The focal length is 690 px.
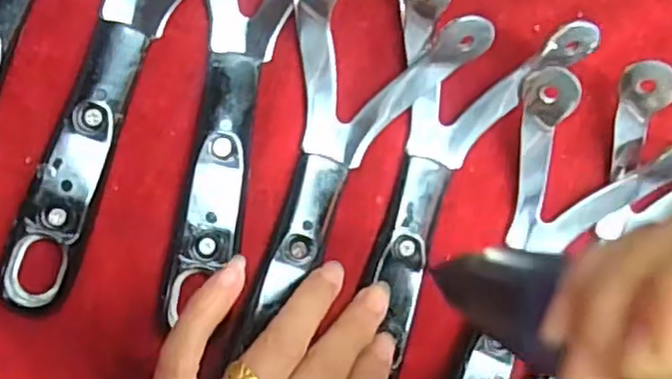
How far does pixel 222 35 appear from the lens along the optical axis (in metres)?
0.30

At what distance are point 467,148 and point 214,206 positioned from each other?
12.0 centimetres

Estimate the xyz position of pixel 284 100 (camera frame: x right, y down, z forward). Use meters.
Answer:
(-0.023, -0.039, 0.304)

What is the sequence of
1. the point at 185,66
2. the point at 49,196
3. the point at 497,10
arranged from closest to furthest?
the point at 49,196
the point at 185,66
the point at 497,10

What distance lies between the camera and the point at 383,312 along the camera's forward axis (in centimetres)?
30.1

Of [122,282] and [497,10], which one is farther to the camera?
[497,10]

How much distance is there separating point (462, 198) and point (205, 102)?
12.7cm

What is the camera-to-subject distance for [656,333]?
0.16 m

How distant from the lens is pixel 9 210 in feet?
0.90

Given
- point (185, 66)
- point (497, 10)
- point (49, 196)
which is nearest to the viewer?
point (49, 196)

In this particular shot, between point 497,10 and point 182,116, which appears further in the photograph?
point 497,10

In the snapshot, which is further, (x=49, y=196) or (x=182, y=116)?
(x=182, y=116)

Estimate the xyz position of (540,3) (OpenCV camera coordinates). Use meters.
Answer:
(0.094, -0.087, 0.337)

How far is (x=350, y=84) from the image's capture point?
31.4 centimetres

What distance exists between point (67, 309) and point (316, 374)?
107mm

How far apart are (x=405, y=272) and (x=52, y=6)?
0.19 metres

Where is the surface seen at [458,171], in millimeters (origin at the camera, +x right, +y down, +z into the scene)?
(55, -8, 329)

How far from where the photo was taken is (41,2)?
0.27m

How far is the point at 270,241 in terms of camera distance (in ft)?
0.99

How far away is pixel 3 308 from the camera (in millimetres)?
272

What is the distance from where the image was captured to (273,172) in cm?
30.4

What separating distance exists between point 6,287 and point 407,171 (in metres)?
0.18

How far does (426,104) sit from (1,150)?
187 mm
